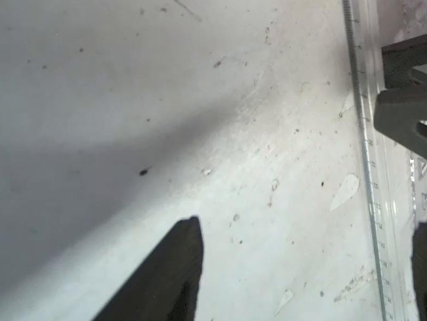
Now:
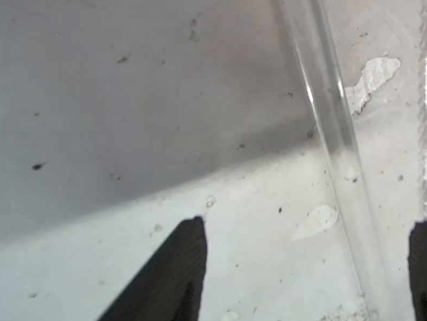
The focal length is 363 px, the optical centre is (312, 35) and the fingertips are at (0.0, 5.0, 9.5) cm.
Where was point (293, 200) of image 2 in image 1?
[331, 173]
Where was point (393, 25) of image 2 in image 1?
[387, 23]
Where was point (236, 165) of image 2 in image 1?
[293, 148]
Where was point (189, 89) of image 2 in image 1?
[263, 85]
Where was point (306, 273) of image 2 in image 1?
[340, 239]
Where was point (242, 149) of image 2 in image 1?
[297, 133]
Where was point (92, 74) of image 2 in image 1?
[194, 78]
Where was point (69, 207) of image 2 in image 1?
[167, 208]
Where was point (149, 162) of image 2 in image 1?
[232, 154]
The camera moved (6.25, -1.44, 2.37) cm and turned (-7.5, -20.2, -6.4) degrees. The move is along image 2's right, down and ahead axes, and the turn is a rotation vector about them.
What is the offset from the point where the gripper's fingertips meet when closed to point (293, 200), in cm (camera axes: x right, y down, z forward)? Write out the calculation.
In image 1: (331, 173)
Lens distortion: small
With the camera's turn undone = (331, 173) rotated by (7.5, 20.2, 6.4) degrees = (450, 137)
Disparity in x = 450 - 293 = 157 px
Pixels from centre = 450 - 312 = 138 px
Depth = (focal length * move right - pixels from centre * move ahead) / disparity = (363 * 6.25 - 138 * 2.37) / 157 = (2268.75 - 327.06) / 157 = 1941.69 / 157 = 12.4 cm
Right of the camera ≈ -0.6 cm
Down from the camera ≈ 5.3 cm
From the fingertips = (right, down, depth) - fingertips = (-0.6, 5.3, 12.4) - (0.0, 5.0, 9.5) = (-0.6, 0.3, 2.9) cm
Between the fingers? no
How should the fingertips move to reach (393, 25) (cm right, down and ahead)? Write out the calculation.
In image 1: (387, 23)
Lens distortion: small
With the camera's turn undone = (387, 23) rotated by (7.5, 20.2, 6.4) degrees = (544, -13)
Disparity in x = 544 - 393 = 151 px
Pixels from centre = 544 - 312 = 232 px
Depth = (focal length * move right - pixels from centre * move ahead) / disparity = (363 * 6.25 - 232 * 2.37) / 151 = (2268.75 - 549.84) / 151 = 1718.91 / 151 = 11.4 cm
Right of the camera = (x - centre x) * depth / focal length = (393 - 312) * 11.4 / 363 = 2.5 cm
Down from the camera = (y - centre y) * depth / focal length = (25 - 35) * 11.4 / 363 = -0.3 cm
From the fingertips = (right, down, depth) - fingertips = (2.5, -0.3, 11.4) - (0.0, 5.0, 9.5) = (2.5, -5.3, 1.9) cm
Between the fingers? no
